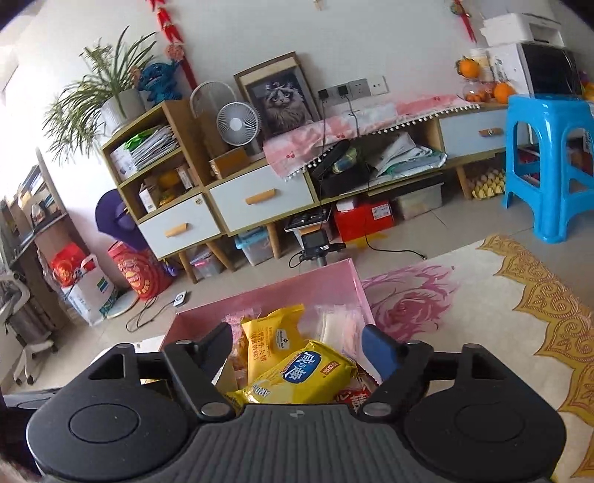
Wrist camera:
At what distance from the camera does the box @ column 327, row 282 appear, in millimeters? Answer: 336 mm
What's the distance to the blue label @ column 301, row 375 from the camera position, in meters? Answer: 0.190 m
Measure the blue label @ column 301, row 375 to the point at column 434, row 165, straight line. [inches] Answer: 38.6 in
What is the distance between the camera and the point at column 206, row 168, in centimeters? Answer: 106.0 cm
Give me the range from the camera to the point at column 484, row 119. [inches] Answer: 31.5 in
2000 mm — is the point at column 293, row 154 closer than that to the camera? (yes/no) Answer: yes
